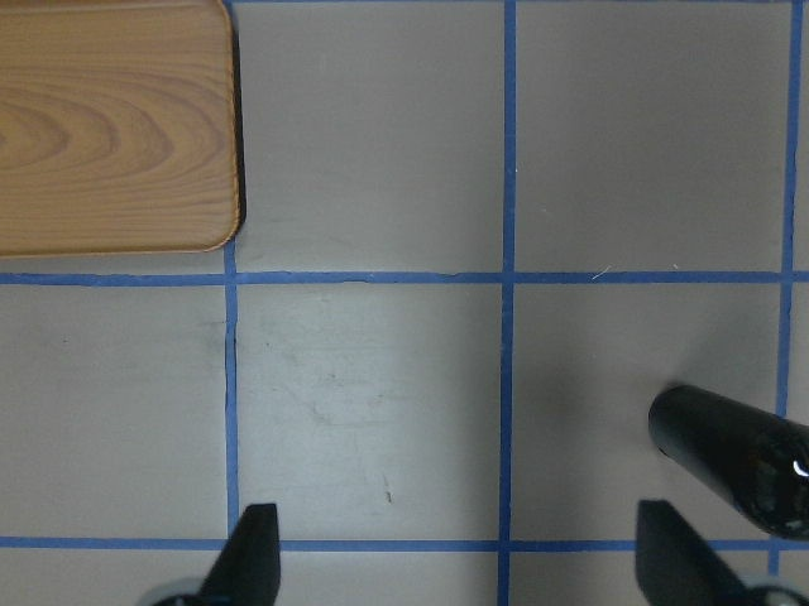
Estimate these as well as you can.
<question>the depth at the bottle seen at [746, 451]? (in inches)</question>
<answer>15in</answer>
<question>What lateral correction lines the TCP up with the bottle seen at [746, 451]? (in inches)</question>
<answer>Right by 8in</answer>
